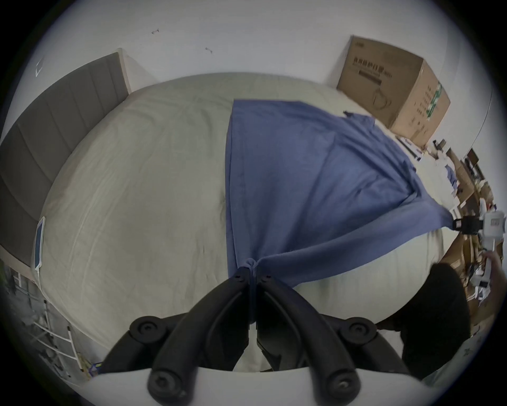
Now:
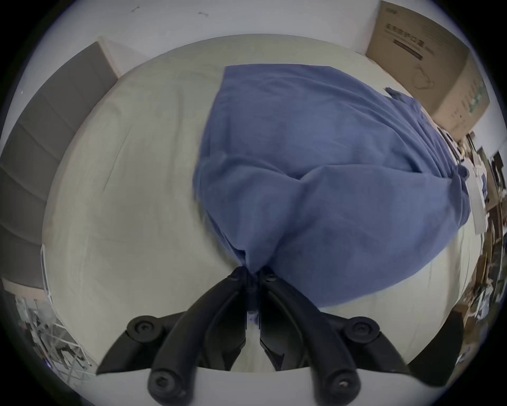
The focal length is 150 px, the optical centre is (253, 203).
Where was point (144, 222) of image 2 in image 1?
[197, 170]
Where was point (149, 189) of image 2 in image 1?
[199, 156]
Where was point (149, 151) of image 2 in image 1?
[194, 139]
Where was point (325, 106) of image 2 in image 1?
[297, 123]
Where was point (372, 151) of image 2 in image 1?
[324, 143]
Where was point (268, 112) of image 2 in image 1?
[265, 126]
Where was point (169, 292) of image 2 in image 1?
[214, 202]
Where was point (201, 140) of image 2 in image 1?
[230, 136]
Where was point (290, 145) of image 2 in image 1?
[278, 140]
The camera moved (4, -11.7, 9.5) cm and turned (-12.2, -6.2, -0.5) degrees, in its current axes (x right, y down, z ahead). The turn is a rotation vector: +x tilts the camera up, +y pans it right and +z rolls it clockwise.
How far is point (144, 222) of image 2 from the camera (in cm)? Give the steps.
In image 1: (197, 170)
Lens distortion: too large to triangulate
Depth ≈ 11.8 cm
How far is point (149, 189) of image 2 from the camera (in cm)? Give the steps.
In image 1: (199, 156)
Lens distortion: too large to triangulate
Depth ≈ 12.9 cm
